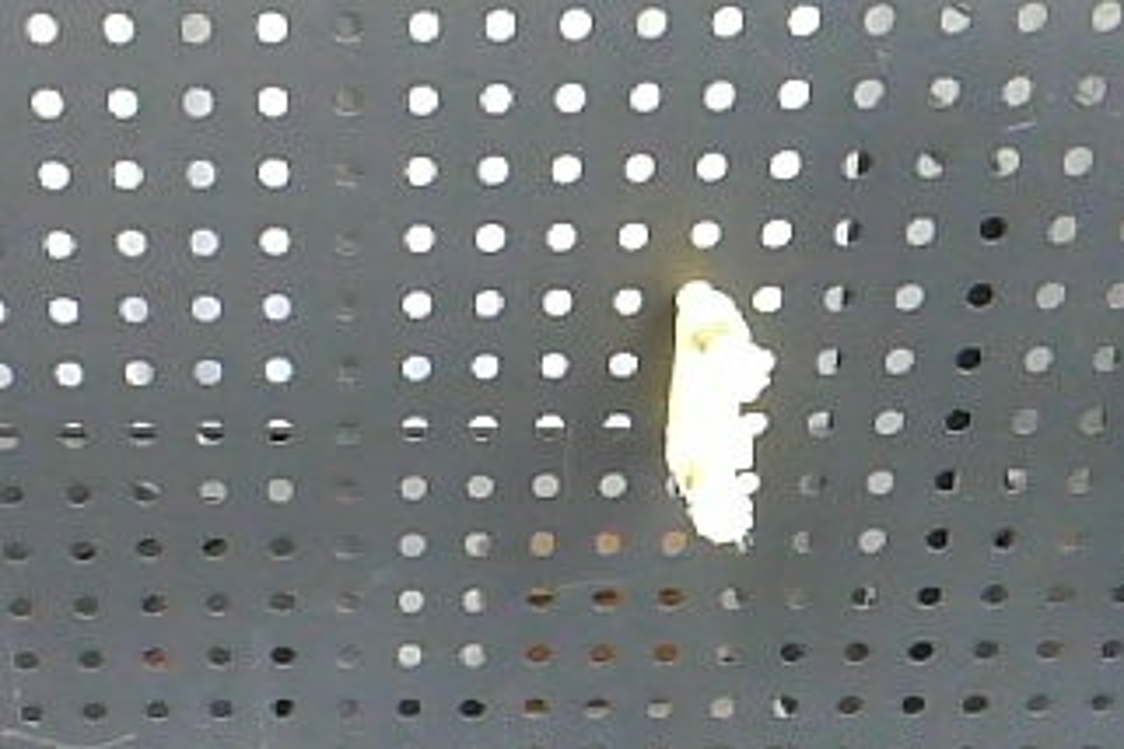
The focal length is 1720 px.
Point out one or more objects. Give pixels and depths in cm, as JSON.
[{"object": "black perforated pegboard panel", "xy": [274, 103], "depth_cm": 36.5}]
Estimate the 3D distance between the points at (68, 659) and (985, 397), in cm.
22.9
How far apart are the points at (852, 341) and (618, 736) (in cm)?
11.7
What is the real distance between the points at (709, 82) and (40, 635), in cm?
20.4
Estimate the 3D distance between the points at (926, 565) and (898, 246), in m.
0.084
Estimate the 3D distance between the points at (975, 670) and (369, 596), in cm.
15.5
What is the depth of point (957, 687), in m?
0.435
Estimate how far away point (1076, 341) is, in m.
0.396
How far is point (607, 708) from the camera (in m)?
0.433
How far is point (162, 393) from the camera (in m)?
0.395
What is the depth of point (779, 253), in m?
0.383
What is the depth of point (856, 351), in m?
0.394
